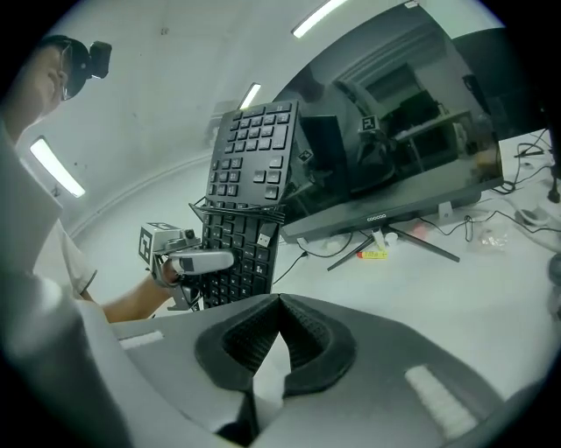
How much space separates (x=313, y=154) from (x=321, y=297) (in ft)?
1.171

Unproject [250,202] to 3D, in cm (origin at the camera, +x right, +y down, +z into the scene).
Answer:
(-4.0, -3.3, 17.1)

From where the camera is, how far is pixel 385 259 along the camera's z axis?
11.20 inches

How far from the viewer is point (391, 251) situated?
29.0 centimetres

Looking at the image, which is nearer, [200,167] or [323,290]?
[323,290]

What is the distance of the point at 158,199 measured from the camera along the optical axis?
2137 millimetres

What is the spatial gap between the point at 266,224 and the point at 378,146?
0.254 metres

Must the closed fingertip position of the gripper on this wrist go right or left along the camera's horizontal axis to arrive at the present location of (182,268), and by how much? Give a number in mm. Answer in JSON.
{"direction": "left", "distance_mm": 135}

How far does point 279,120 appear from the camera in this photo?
15.1cm

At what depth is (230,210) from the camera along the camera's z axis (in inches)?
6.86

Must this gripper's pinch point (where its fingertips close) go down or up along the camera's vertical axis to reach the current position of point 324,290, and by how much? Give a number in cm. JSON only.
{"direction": "down", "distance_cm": 12.1}

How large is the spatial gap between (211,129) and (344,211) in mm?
3827

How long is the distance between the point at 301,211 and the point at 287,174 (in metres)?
0.244

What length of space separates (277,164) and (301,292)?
360mm

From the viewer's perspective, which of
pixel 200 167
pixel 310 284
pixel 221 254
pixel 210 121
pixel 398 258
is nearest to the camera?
pixel 221 254

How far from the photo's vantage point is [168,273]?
6.52 inches

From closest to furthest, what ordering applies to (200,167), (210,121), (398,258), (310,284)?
(398,258) → (310,284) → (210,121) → (200,167)

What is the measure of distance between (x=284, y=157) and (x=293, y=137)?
0.030 meters

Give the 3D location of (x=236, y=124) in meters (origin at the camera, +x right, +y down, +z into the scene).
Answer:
(-0.069, -0.160, 0.170)

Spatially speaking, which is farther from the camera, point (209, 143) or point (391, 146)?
point (209, 143)

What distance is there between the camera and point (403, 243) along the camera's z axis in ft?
0.912

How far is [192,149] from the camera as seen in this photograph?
272.2 cm

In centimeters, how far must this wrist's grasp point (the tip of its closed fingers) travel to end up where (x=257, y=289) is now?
7.9

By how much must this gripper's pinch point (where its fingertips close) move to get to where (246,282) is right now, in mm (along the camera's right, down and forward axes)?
(-41, 25, 71)

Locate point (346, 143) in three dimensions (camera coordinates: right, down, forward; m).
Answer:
(0.133, -0.168, 0.224)

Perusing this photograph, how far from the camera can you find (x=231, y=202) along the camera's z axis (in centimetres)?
17.8

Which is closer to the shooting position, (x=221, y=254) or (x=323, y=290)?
(x=221, y=254)
